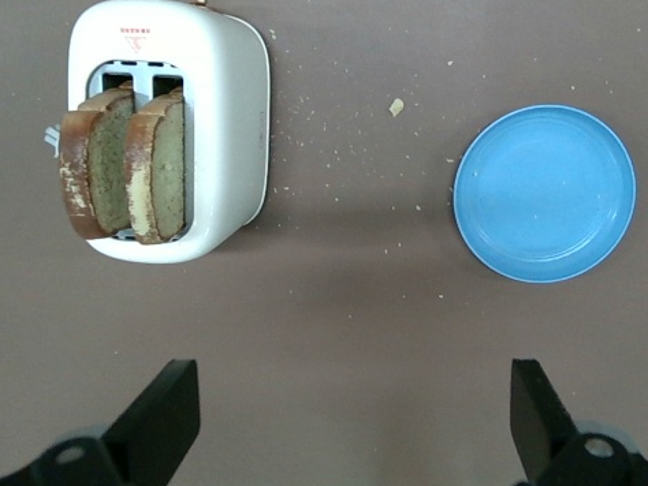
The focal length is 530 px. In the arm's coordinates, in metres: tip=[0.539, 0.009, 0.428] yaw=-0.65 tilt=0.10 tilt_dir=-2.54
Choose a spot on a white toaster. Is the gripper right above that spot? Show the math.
White toaster: pixel (230, 98)
Going straight down, the gripper lands at: (393, 154)
Offset right in the picture ~ -0.133 m
Offset up in the picture ~ 0.071 m
Picture right, in the arm's axes = (cos(yaw), sin(yaw)) = (cos(-0.65), sin(-0.65)) = (0.796, -0.605)
Picture up, in the arm's axes = (-sin(yaw), cos(yaw)) = (0.605, 0.796)
Move = offset right * picture right + offset up * picture up = -0.133 * (0.796, -0.605) + 0.071 * (0.605, 0.796) = (-0.063, 0.137) m
Target = tip + move = (0.539, 0.009) + (-0.063, 0.137) = (0.476, 0.146) m
Distance to move = sqrt((-0.063)**2 + 0.137**2) = 0.151 m
Lined up (within 0.02 m)? 0.151 >= 0.02, so no
